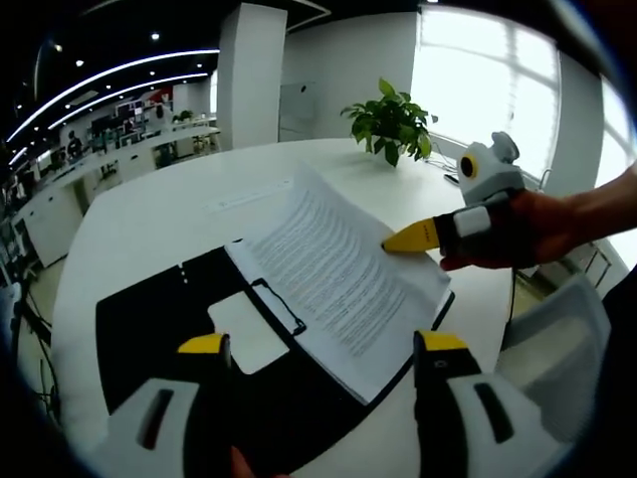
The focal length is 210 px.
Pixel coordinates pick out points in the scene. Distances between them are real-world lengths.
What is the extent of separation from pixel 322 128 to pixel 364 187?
2707 millimetres

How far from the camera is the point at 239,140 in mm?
2444

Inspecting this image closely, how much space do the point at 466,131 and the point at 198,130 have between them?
3.088 metres

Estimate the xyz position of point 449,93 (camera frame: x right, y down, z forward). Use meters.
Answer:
(1.420, -1.589, 1.560)

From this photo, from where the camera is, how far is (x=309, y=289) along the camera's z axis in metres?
0.263

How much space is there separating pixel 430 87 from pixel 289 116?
2.284m

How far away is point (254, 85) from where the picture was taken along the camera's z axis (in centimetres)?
211.3

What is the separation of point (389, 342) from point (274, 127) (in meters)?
3.117

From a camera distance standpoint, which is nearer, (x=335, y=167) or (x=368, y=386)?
(x=368, y=386)

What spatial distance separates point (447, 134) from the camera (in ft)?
5.963

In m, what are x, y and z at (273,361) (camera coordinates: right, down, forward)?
(-0.046, 0.126, 0.189)

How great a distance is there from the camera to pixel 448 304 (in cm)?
26.1

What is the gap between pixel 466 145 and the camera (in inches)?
66.19

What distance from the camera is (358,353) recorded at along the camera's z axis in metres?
0.196

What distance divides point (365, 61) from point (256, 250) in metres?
2.907

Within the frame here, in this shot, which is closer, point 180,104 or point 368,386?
point 368,386

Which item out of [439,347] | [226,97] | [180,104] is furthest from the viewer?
[180,104]

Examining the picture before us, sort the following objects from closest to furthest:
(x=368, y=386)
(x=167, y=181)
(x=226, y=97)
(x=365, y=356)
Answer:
(x=368, y=386) < (x=365, y=356) < (x=167, y=181) < (x=226, y=97)

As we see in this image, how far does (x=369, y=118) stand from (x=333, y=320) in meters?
0.797

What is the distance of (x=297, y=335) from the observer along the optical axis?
0.212 meters

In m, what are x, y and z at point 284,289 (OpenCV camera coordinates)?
(-0.043, 0.064, 0.263)

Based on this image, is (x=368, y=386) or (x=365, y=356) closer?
(x=368, y=386)

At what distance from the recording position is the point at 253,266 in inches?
11.51
